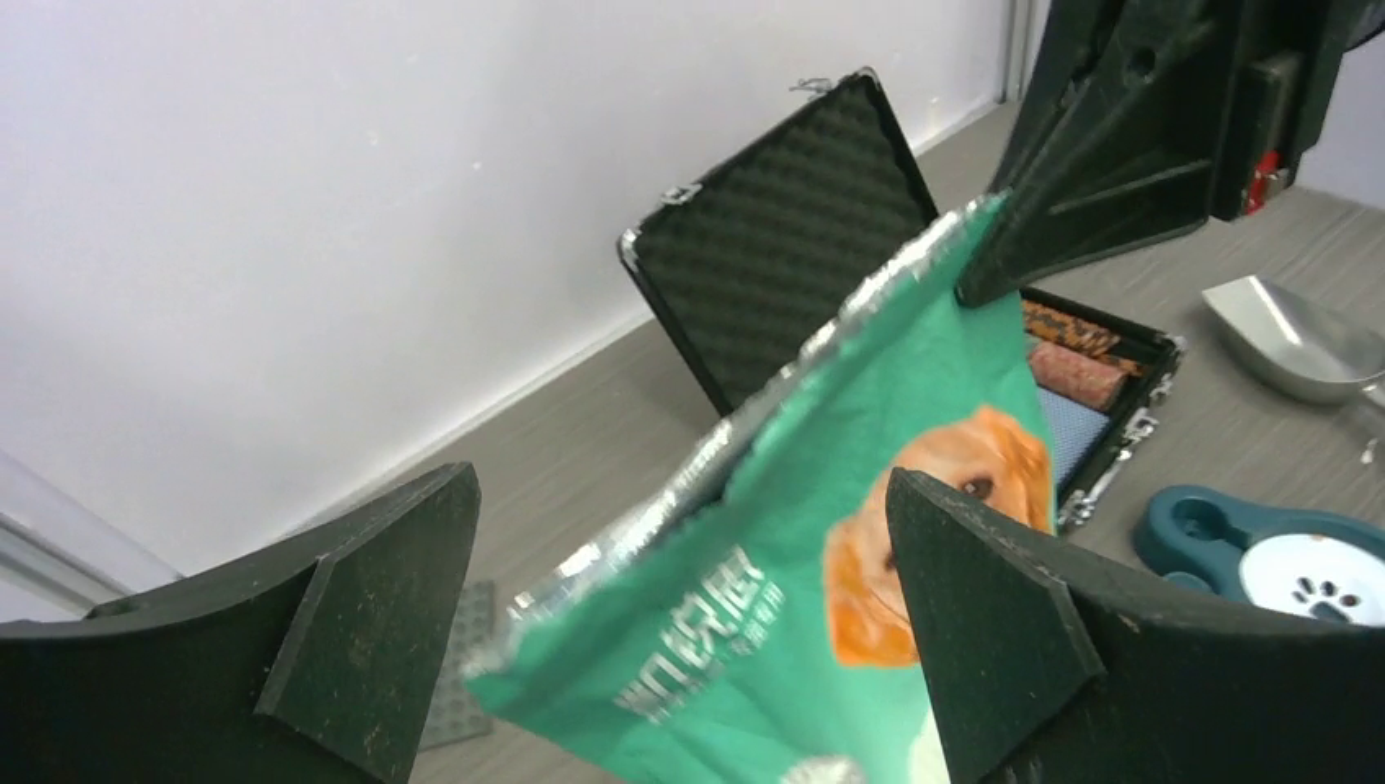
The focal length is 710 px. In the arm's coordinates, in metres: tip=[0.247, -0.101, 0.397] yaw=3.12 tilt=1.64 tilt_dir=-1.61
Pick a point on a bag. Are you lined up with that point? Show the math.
Bag: at (704, 660)
Spot straight below the gripper: (756, 664)
Gap right in the image ≈ -0.014 m
Gap up in the image ≈ -0.002 m
Image right, in the arm's axes = (cos(yaw), sin(yaw)) = (cos(3.12), sin(3.12)) = (-1.000, 0.022)
Image up, in the arm's axes = (-sin(yaw), cos(yaw)) = (-0.022, -1.000)
Move = gap right · image right + gap up · image up = -0.014 · (-1.000, 0.022) + (-0.002) · (-0.022, -1.000) = (0.014, 0.002) m
New position = tip + move = (0.247, -0.101) + (0.014, 0.002) = (0.261, -0.099) m
Distance to move = √(0.014² + 0.002²) = 0.014 m
Lined up (within 0.02 m)? 0.014 < 0.02, so yes
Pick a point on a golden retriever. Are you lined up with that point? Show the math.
Golden retriever: at (979, 453)
Spot straight below the gripper: (756, 664)
Gap right in the image ≈ 0.085 m
Gap up in the image ≈ 0.068 m
Image right, in the arm's axes = (cos(yaw), sin(yaw)) = (cos(3.12), sin(3.12)) = (-1.000, 0.022)
Image up, in the arm's axes = (-sin(yaw), cos(yaw)) = (-0.022, -1.000)
Move = gap right · image right + gap up · image up = 0.085 · (-1.000, 0.022) + 0.068 · (-0.022, -1.000) = (-0.086, -0.066) m
New position = tip + move = (0.247, -0.101) + (-0.086, -0.066) = (0.161, -0.167) m
Distance to move = √((-0.086)² + (-0.066)²) = 0.108 m
Lined up (within 0.02 m)? 0.108 ≥ 0.02, so no
